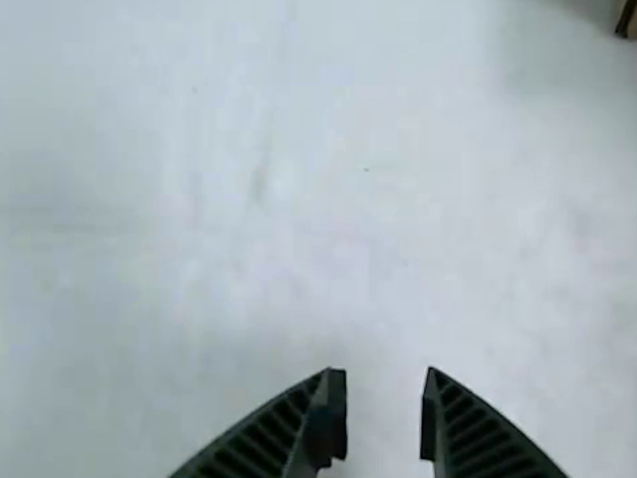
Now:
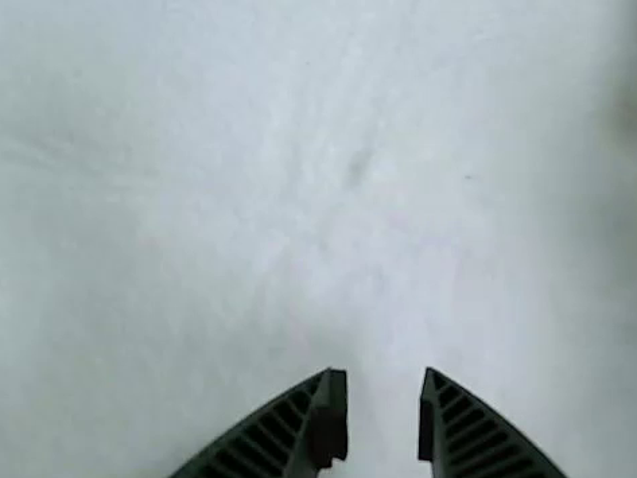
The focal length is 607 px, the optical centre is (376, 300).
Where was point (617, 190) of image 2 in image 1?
[519, 152]
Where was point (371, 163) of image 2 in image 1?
[271, 174]
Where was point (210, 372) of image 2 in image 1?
[143, 413]
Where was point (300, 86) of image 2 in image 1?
[190, 112]
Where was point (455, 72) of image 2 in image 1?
[341, 67]
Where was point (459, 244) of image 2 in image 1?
[372, 236]
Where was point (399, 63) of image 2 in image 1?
[284, 70]
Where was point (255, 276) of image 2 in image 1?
[173, 309]
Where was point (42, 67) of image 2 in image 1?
out of view
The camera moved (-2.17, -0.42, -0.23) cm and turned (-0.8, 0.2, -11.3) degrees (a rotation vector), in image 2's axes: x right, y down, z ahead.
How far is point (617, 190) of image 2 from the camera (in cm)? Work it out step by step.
Match in image 1: (519, 152)
Lens distortion: small
Without the rotation = (519, 152) rotated by (0.8, -0.2, 11.3) degrees = (544, 174)
Shift in x = 544 - 617 = -73 px
Pixels from centre = 544 - 376 = 168 px
Depth = (focal length * move right - pixels from centre * move ahead) / shift = (607 * (-2.17) - 168 * (-0.23)) / (-73) = (-1317.19 - (-38.64)) / (-73) = -1278.55 / (-73) = 17.5 cm
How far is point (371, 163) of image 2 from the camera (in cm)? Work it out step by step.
Match in image 1: (271, 174)
Lens distortion: small
Without the rotation = (271, 174) rotated by (0.8, -0.2, 11.3) degrees = (296, 147)
Shift in x = 296 - 371 = -75 px
Pixels from centre = 296 - 376 = -80 px
Depth = (focal length * move right - pixels from centre * move ahead) / shift = (607 * (-2.17) - (-80) * (-0.23)) / (-75) = (-1317.19 - 18.4) / (-75) = -1335.59 / (-75) = 17.8 cm
